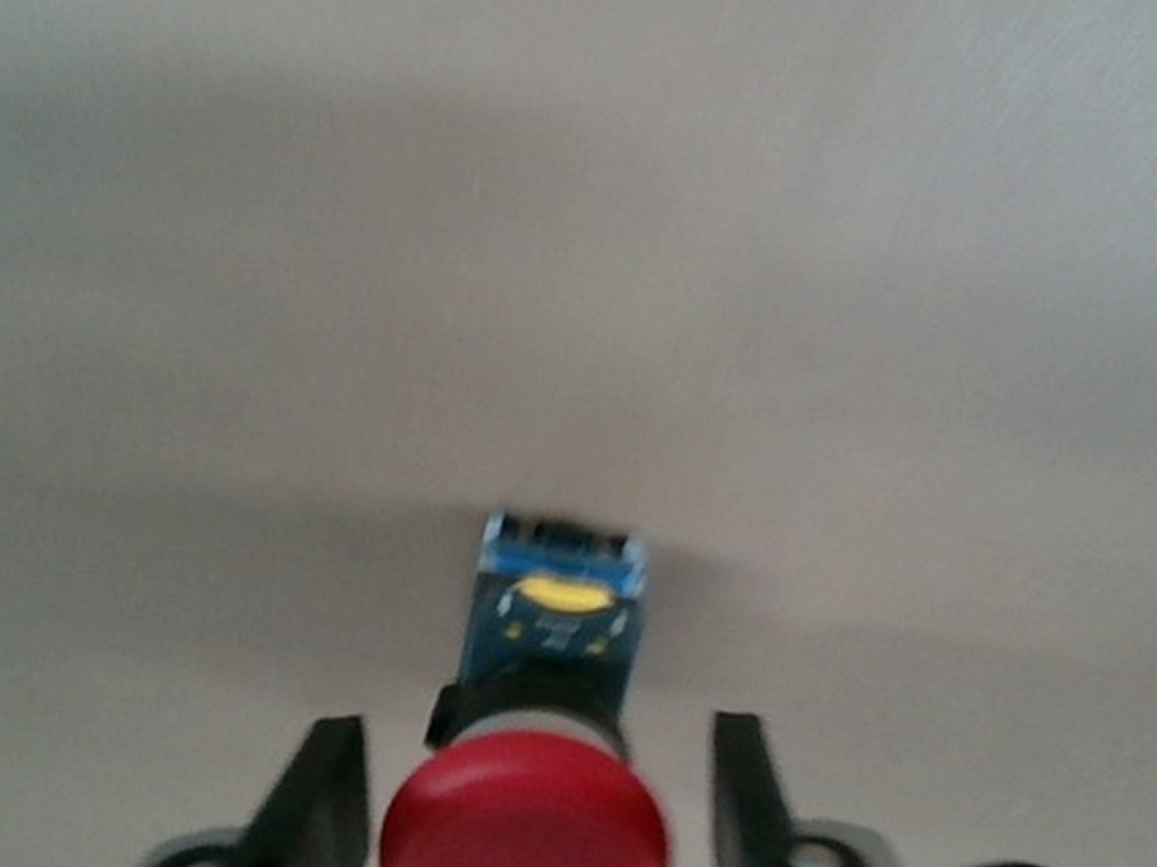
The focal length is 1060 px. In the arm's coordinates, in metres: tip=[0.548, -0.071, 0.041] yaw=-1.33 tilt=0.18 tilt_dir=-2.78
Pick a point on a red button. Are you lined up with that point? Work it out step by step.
Red button: pixel (522, 857)
Spot straight below the gripper: (539, 771)
Error right in the picture ≈ -0.001 m
Error up in the picture ≈ 0.004 m
Picture right, in the arm's axes = (cos(yaw), sin(yaw)) = (cos(-1.33), sin(-1.33)) = (0.238, -0.971)
Picture up, in the arm's axes = (-sin(yaw), cos(yaw)) = (0.971, 0.238)
Move = error right × picture right + error up × picture up = -0.001 × (0.238, -0.971) + 0.004 × (0.971, 0.238) = (0.004, 0.002) m
Target = tip + move = (0.548, -0.071) + (0.004, 0.002) = (0.552, -0.069) m
Length of the move = √(0.004² + 0.002²) = 0.004 m
Lined up (within 0.02 m)? 0.004 < 0.02, so yes
